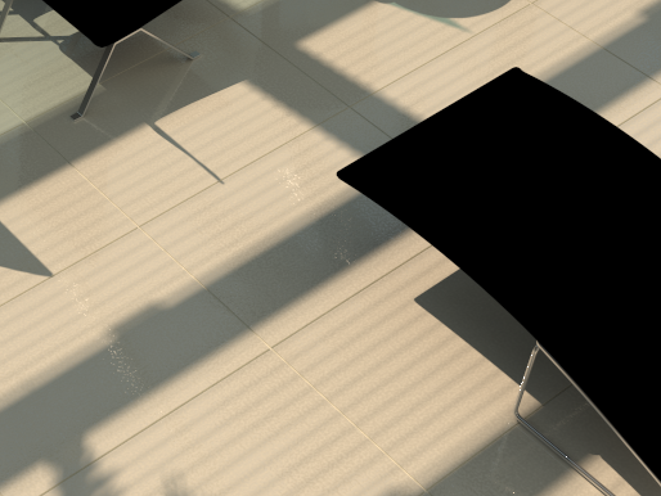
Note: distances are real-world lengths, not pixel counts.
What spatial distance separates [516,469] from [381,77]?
2.12 meters

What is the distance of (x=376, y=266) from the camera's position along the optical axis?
14.9 feet

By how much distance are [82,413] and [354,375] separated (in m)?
0.99

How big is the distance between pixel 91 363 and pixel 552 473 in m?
1.69

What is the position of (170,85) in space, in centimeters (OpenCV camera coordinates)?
(-71, -70, 525)

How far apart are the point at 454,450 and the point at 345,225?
1148mm

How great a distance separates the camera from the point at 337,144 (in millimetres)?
5018

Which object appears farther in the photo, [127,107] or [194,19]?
[194,19]

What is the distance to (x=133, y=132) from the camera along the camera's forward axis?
16.4ft

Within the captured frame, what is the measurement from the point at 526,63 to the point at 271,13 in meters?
1.18

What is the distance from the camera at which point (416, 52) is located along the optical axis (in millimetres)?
5483

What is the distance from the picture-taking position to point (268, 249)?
15.0 ft

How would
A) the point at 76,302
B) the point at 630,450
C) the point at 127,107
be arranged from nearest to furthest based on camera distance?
the point at 630,450 → the point at 76,302 → the point at 127,107

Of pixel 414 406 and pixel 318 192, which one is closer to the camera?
pixel 414 406

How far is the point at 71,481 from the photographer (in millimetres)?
3725

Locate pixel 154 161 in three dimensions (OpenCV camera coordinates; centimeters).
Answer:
(-74, -36, 489)

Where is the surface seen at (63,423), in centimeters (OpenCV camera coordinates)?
(-94, 60, 390)

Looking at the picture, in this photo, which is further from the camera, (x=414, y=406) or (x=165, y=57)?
(x=165, y=57)

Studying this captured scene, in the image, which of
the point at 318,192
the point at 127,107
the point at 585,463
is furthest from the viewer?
the point at 127,107

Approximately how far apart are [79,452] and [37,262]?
94 cm

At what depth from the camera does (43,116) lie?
199 inches

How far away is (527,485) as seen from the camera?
12.6 ft

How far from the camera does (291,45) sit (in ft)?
18.0
